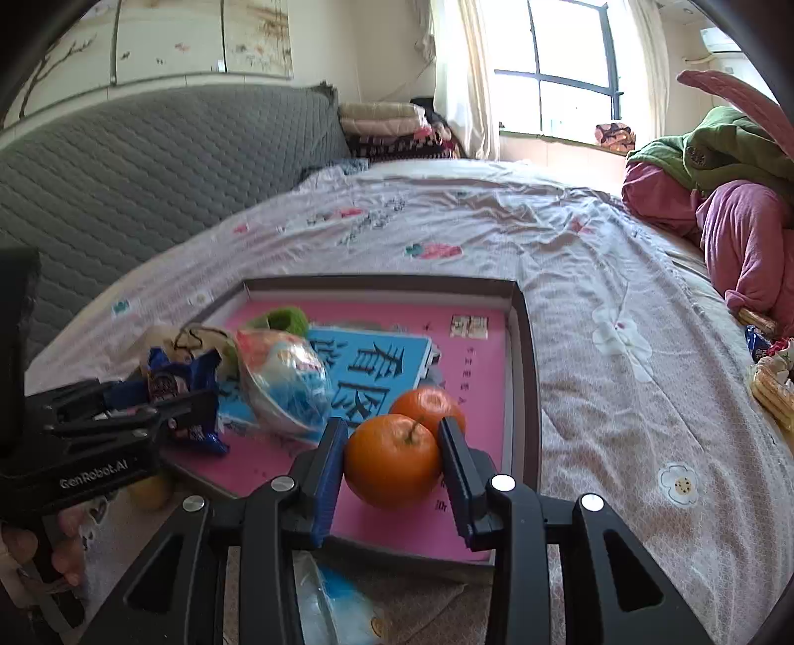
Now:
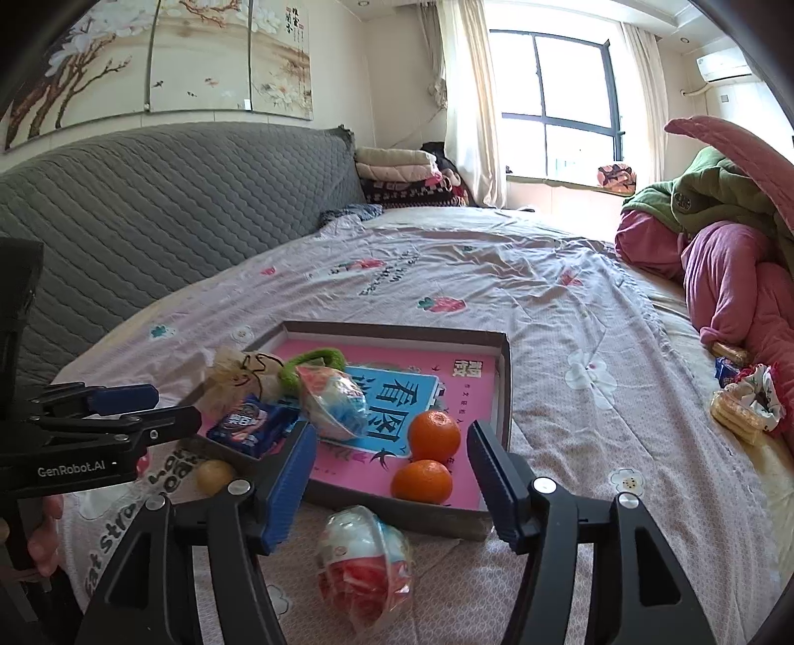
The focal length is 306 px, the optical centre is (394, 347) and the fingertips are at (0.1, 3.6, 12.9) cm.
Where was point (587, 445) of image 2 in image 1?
[633, 434]
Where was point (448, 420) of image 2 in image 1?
[444, 403]
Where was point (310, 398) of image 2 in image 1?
[248, 377]
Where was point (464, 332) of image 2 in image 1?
[462, 279]
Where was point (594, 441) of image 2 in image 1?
[641, 428]
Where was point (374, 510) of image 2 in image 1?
[337, 557]
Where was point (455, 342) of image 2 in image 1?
[451, 293]
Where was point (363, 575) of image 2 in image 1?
out of view
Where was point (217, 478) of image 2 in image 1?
[155, 494]
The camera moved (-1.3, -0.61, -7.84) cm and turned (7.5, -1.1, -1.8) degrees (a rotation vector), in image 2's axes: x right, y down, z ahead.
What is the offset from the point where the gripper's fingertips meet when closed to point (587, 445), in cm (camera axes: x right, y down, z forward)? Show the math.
Match in image 1: (633, 434)
Lens distortion: too large to triangulate
Estimated depth: about 20.8 cm
Right of the camera: about 16.2 cm
Down from the camera: about 8.2 cm
Offset = (right, down, depth) - fingertips = (16.2, 8.2, 20.8) - (0.1, 3.6, 12.9) = (16.1, 4.6, 7.9) cm
If I closed now, would that point be between the fingertips? no
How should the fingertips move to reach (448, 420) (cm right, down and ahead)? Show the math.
Match in image 1: (444, 403)
Lens distortion: small
With the camera's turn undone = (444, 403) rotated by (-7.5, 1.1, 1.8) degrees = (449, 448)
Shift in y = 448 - 420 = 28 px
Pixels from centre = 448 - 347 = 101 px
Depth = (focal length * move down - pixels from centre * move ahead) / shift = (306 * (-0.61) - 101 * (-7.84)) / 28 = (-186.66 - (-791.84)) / 28 = 605.18 / 28 = 21.6 cm
Right of the camera: about 4.0 cm
Down from the camera: about 5.3 cm
Offset = (right, down, depth) - fingertips = (4.0, 5.3, 21.6) - (0.1, 3.6, 12.9) = (3.9, 1.7, 8.7) cm
If I closed now, would that point be between the fingertips? no
